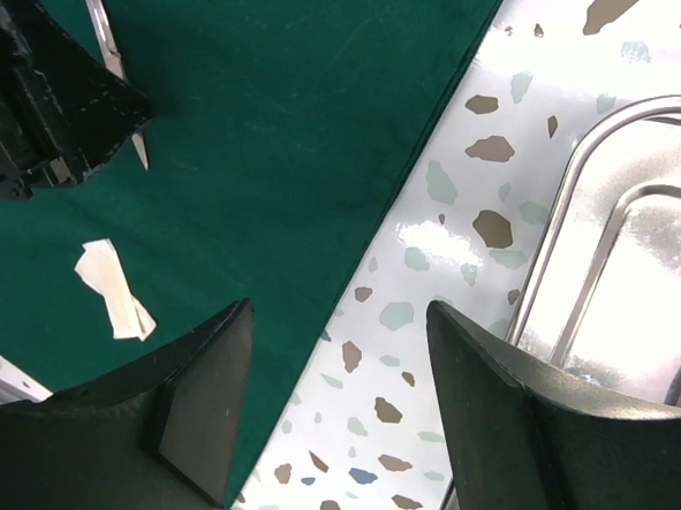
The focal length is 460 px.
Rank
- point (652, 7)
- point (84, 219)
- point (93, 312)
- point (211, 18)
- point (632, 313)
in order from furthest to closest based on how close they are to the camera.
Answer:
point (93, 312) → point (84, 219) → point (211, 18) → point (632, 313) → point (652, 7)

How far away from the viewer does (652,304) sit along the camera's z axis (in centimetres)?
20.4

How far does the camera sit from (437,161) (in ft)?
0.71

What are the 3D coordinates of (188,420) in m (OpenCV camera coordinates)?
(-0.030, 0.032, 0.088)

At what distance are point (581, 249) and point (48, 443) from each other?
0.21 metres

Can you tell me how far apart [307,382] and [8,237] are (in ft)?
0.81

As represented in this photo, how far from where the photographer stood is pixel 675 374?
0.21 meters

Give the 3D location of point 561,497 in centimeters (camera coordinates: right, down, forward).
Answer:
(3.1, 3.4, 6.3)

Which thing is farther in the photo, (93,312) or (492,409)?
(93,312)

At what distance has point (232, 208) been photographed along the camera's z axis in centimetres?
25.9

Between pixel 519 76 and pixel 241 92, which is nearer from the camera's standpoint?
pixel 519 76

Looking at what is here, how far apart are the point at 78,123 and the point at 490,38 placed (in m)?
0.19

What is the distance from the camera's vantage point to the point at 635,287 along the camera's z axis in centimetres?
20.4

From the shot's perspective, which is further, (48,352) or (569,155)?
(48,352)

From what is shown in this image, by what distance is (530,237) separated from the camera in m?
0.21

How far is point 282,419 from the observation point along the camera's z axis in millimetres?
301

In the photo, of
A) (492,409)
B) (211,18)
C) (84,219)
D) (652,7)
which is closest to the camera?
(492,409)

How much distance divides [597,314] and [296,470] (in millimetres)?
218

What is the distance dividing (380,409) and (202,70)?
8.53 inches

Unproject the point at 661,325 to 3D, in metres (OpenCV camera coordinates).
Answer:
(0.148, 0.032, 0.206)

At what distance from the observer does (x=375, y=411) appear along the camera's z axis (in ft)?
0.90

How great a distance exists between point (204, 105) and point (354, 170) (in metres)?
0.09

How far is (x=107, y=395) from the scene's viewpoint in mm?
73
